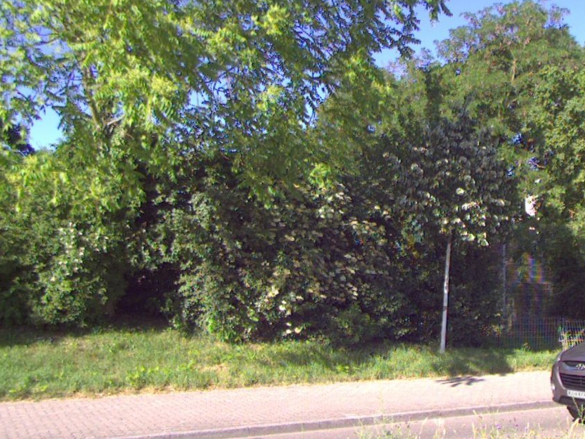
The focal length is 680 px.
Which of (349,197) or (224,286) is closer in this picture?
(224,286)

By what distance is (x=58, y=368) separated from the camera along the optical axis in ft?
37.1

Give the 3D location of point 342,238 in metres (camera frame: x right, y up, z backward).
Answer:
(1.21, -0.44, -15.98)

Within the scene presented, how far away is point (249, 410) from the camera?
922 centimetres

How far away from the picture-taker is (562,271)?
24256mm

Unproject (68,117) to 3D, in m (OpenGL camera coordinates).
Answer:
(-3.10, 1.34, -9.86)

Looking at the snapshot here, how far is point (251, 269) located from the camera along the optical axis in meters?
14.4

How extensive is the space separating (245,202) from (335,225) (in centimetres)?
257

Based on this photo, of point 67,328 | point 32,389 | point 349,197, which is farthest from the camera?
point 349,197

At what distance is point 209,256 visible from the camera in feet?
46.9

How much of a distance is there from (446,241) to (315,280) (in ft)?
10.9

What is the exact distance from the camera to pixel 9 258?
13.9 meters

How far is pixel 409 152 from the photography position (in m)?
15.9

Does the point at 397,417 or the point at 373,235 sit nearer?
the point at 397,417

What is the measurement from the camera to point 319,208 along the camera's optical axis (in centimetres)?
1482

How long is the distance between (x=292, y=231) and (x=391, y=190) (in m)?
2.99

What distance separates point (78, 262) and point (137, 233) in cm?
132

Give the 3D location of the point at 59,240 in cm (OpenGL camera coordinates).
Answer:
(-435, -40, -1311)

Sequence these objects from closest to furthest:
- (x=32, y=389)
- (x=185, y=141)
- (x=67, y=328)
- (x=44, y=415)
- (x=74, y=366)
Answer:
(x=44, y=415)
(x=32, y=389)
(x=74, y=366)
(x=67, y=328)
(x=185, y=141)

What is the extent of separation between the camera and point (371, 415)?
30.3ft

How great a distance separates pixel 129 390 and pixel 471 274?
375 inches

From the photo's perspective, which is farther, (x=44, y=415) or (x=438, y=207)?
(x=438, y=207)

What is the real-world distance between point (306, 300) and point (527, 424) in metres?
6.70
